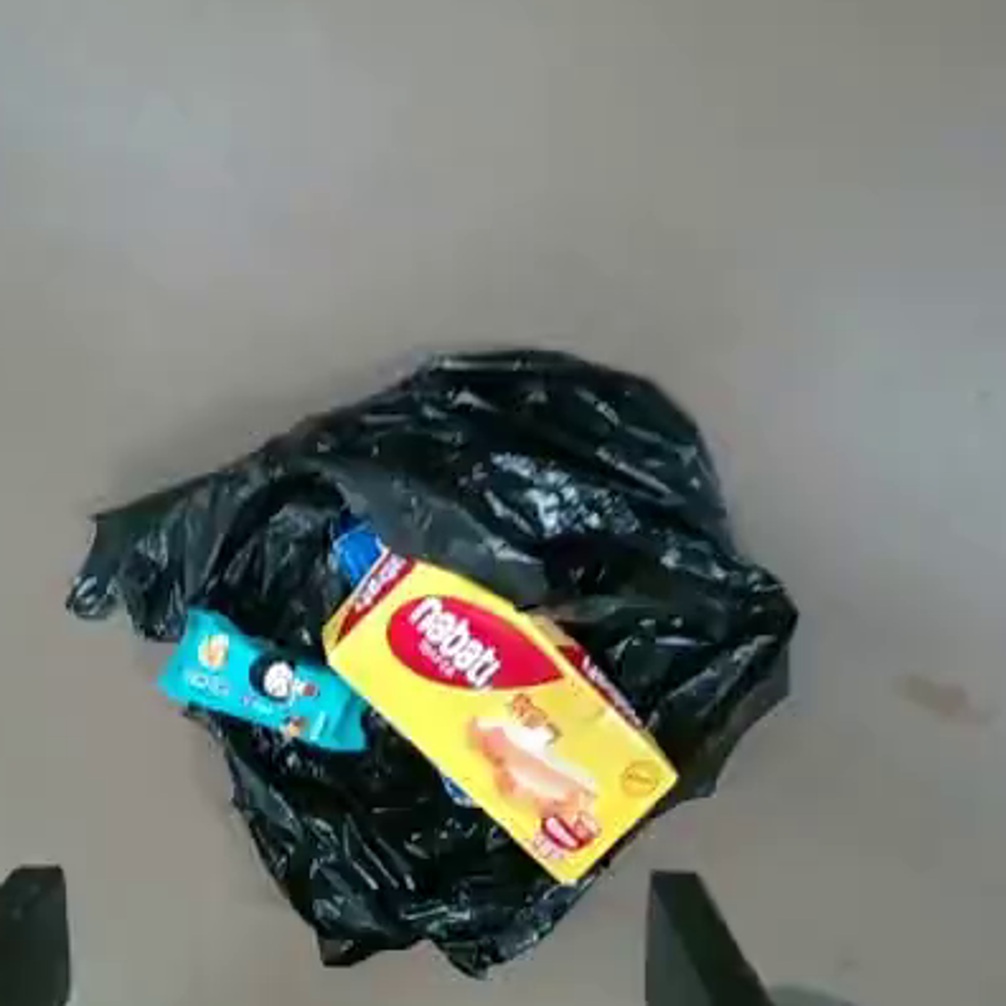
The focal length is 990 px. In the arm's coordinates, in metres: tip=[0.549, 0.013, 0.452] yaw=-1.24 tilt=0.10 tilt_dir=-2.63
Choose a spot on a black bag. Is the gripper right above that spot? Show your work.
Black bag: at (544, 476)
Going straight down, the gripper lands at: (398, 513)
Error right in the picture ≈ 0.080 m
Error up in the picture ≈ 0.009 m
Picture right, in the arm's axes = (cos(yaw), sin(yaw)) = (cos(-1.24), sin(-1.24)) = (0.325, -0.946)
Picture up, in the arm's axes = (-sin(yaw), cos(yaw)) = (0.946, 0.325)
Move = error right × picture right + error up × picture up = 0.080 × (0.325, -0.946) + 0.009 × (0.946, 0.325) = (0.035, -0.073) m
New position = tip + move = (0.549, 0.013) + (0.035, -0.073) = (0.584, -0.060) m
Length of the move = √(0.035² + (-0.073)²) = 0.081 m
Lined up (within 0.02 m)? 0.081 ≥ 0.02, so no
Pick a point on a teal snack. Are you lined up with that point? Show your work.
Teal snack: at (222, 669)
Going straight down, the gripper lands at: (398, 513)
Error right in the picture ≈ -0.107 m
Error up in the picture ≈ -0.104 m
Picture right, in the arm's axes = (cos(yaw), sin(yaw)) = (cos(-1.24), sin(-1.24)) = (0.325, -0.946)
Picture up, in the arm's axes = (-sin(yaw), cos(yaw)) = (0.946, 0.325)
Move = error right × picture right + error up × picture up = -0.107 × (0.325, -0.946) + (-0.104) × (0.946, 0.325) = (-0.133, 0.067) m
New position = tip + move = (0.549, 0.013) + (-0.133, 0.067) = (0.416, 0.080) m
Length of the move = √((-0.133)² + 0.067²) = 0.149 m
Lined up (within 0.02 m)? 0.149 ≥ 0.02, so no
